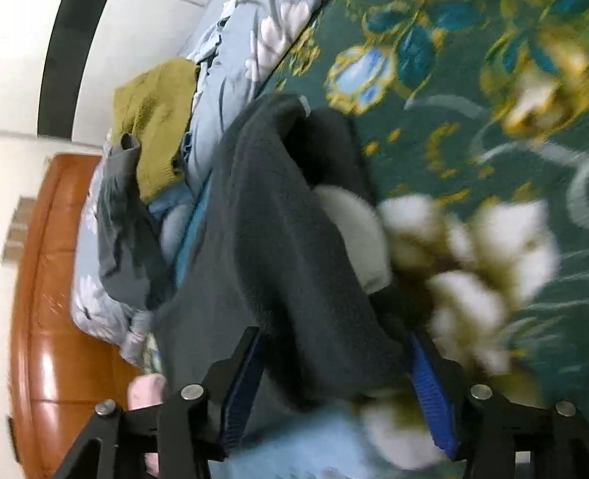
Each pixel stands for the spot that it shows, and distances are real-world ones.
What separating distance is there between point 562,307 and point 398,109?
0.492ft

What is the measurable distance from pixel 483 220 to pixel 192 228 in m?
0.49

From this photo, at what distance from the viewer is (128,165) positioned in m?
0.48

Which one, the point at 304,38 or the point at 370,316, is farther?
the point at 304,38

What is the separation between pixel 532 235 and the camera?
0.339 ft

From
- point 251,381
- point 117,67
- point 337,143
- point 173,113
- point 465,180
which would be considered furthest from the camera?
point 117,67

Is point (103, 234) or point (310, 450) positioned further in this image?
point (103, 234)

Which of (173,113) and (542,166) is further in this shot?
(173,113)

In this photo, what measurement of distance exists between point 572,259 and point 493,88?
9.6 centimetres

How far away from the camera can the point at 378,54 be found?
0.20 meters

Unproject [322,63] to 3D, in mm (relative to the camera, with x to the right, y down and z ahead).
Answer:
(22, -171, 262)

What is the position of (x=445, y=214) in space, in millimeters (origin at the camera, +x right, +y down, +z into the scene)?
(77, -14, 143)

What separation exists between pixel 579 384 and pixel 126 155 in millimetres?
619

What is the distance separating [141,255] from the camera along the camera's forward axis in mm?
558

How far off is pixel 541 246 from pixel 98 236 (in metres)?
0.70

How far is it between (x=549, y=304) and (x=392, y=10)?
0.24 meters

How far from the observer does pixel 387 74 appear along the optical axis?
18.8 cm

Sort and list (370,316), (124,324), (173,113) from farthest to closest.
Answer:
1. (124,324)
2. (173,113)
3. (370,316)

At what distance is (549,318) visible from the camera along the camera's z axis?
91mm

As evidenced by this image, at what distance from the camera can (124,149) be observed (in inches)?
19.19

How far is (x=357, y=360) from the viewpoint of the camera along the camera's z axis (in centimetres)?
10.8

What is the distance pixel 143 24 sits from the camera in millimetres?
1043

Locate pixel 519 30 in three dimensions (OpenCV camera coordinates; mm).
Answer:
(118, -120, 104)
